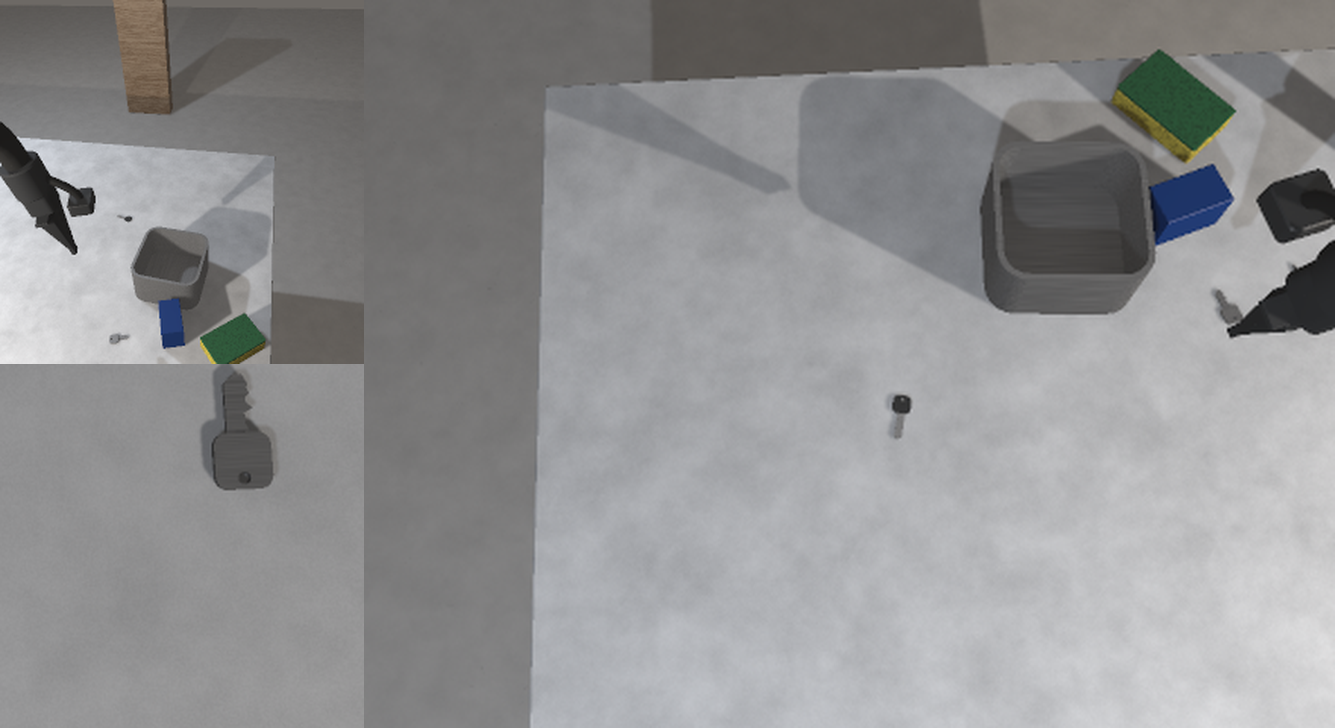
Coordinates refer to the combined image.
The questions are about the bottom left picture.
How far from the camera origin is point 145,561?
0.950 ft

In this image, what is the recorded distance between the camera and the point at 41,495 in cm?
28.2

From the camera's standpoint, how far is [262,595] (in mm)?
297

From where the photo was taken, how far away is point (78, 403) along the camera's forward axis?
283 millimetres

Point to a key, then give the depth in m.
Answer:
(240,444), 0.291 m
